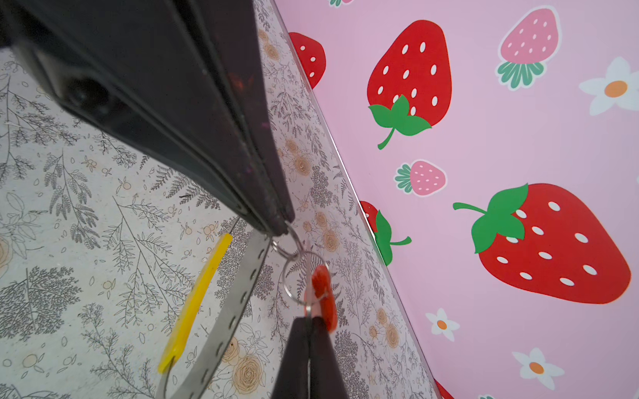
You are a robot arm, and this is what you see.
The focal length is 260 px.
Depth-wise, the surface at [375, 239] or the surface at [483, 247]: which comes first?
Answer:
The surface at [483, 247]
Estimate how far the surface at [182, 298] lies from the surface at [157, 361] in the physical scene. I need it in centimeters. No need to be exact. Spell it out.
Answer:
Six centimetres
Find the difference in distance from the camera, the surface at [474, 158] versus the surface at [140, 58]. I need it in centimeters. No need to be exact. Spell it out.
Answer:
Forty-one centimetres
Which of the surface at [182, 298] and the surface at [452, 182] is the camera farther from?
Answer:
The surface at [452, 182]
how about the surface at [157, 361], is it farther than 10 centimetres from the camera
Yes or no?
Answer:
Yes
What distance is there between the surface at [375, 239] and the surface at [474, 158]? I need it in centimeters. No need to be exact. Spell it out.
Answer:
Twenty-six centimetres
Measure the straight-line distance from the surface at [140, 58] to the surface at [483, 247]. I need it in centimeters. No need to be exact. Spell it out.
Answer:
Fifty-five centimetres
